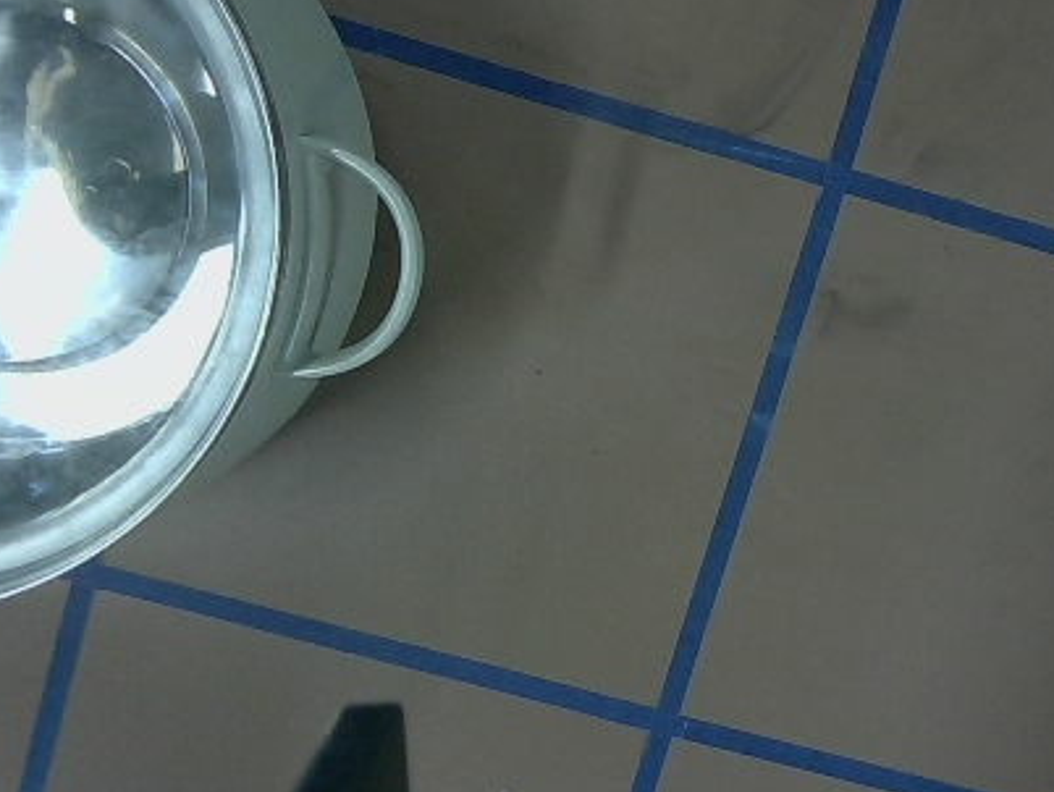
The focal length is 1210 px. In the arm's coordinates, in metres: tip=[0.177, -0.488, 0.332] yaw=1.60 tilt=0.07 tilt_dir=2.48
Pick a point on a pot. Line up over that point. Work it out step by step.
Pot: pixel (108, 182)
Where the gripper would land: (674, 383)
Gap right in the image: about -0.184 m
Gap up in the image: about 0.081 m
Image right, in the arm's axes = (cos(yaw), sin(yaw)) = (cos(1.60), sin(1.60)) = (-0.029, 1.000)
Image up, in the arm's axes = (-sin(yaw), cos(yaw)) = (-1.000, -0.029)
Move = gap right * image right + gap up * image up = -0.184 * (-0.029, 1.000) + 0.081 * (-1.000, -0.029) = (-0.076, -0.186) m
Goal = tip + move = (0.177, -0.488) + (-0.076, -0.186) = (0.101, -0.674) m
Distance to move = sqrt((-0.076)^2 + (-0.186)^2) = 0.201 m
Lined up before the move (within 0.02 m)? 0.201 >= 0.02, so no
